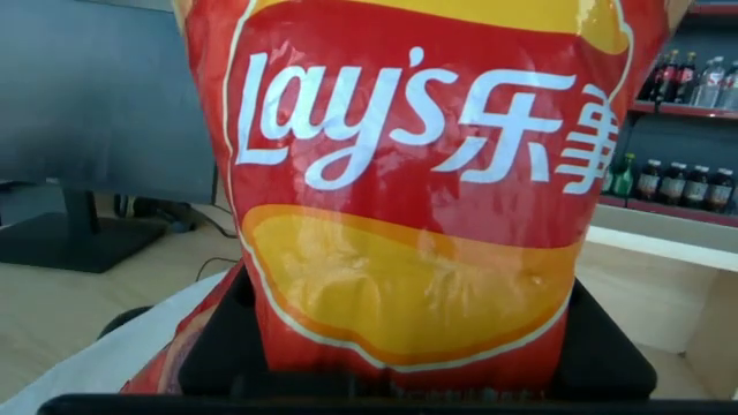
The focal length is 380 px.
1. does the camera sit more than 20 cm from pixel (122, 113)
yes
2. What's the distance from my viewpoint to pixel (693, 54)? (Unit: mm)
1372 mm
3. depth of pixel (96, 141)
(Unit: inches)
19 in
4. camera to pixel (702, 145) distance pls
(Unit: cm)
146 cm
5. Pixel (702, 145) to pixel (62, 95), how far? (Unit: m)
1.97 m
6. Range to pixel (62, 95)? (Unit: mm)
473 mm
